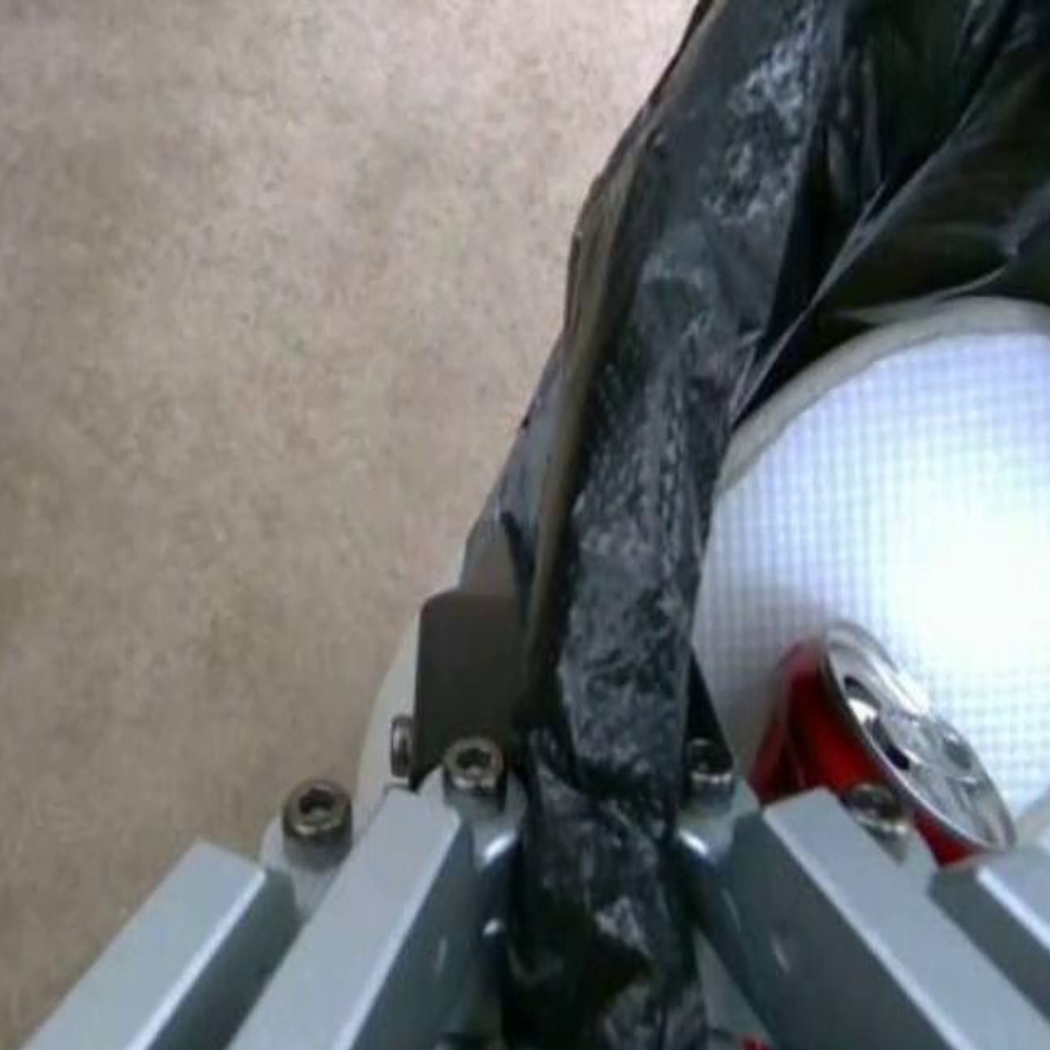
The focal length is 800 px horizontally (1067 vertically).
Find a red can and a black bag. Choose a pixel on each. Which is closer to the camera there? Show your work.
Red can: at (855, 723), depth ≈ 17.6 cm
Black bag: at (915, 134), depth ≈ 13.3 cm
Comparison: 13.3 < 17.6
Answer: black bag
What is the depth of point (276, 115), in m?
0.527
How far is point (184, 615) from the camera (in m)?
0.406
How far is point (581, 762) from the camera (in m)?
0.093
